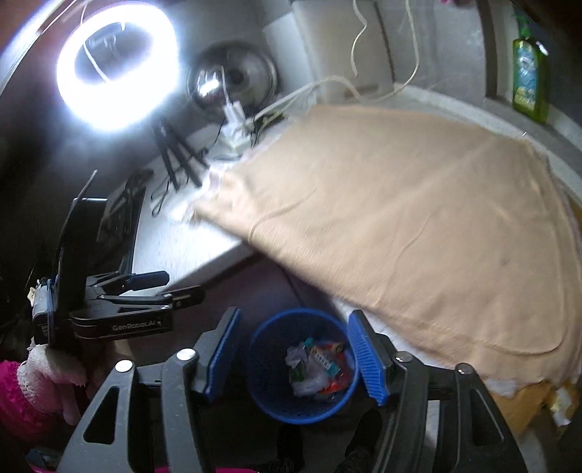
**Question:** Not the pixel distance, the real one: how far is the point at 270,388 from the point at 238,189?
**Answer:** Just about 451 mm.

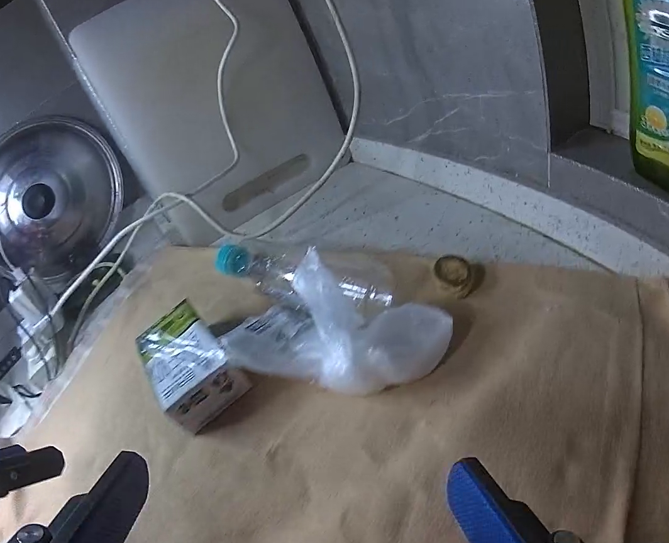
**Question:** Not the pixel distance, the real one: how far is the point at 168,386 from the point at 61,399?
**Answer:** Just about 214 mm.

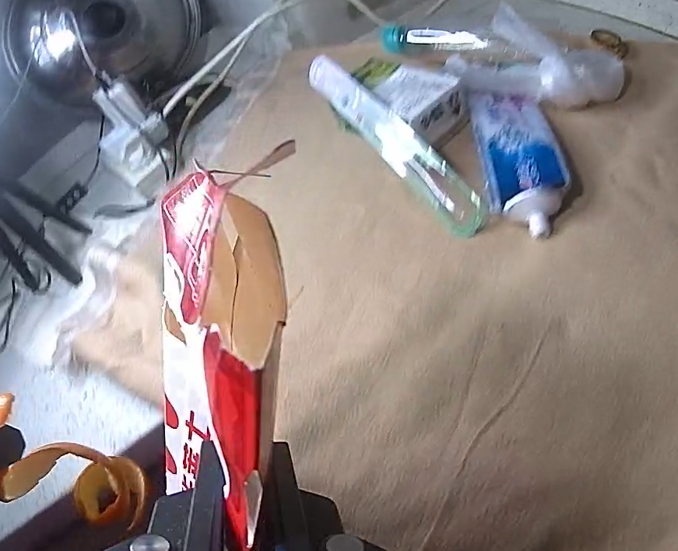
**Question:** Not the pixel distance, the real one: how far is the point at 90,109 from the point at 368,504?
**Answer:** Just about 692 mm.

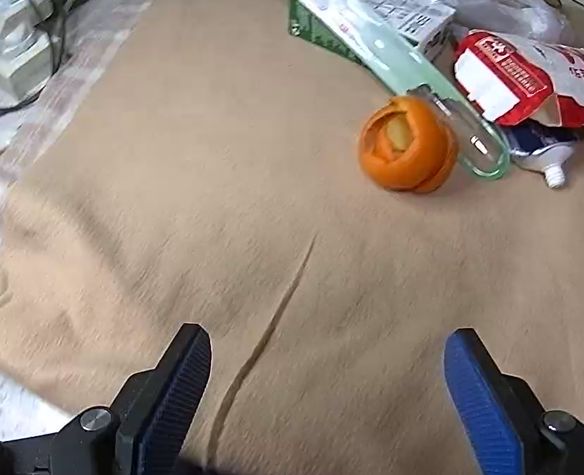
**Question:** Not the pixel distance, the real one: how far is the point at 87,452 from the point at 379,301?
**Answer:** Just about 152 mm.

